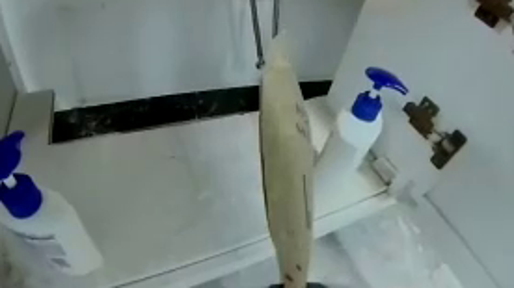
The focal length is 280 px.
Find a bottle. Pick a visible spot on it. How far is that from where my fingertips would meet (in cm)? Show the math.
Where the fingertips would meet: pixel (313, 277), depth ≈ 11.0 cm
Bottle: pixel (358, 127), depth ≈ 29.7 cm
Ahead = object depth − fingertip depth = 29.7 − 11.0 = 18.7 cm
Right of the fingertips ≈ 6.1 cm
Down from the fingertips ≈ -7.6 cm
Total distance = √(ahead² + right² + down²) = √(18.7² + 6.1² + (-7.6)²) = 21.1 cm
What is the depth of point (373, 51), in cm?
44.0
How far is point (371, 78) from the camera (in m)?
0.27
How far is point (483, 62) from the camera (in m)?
0.29
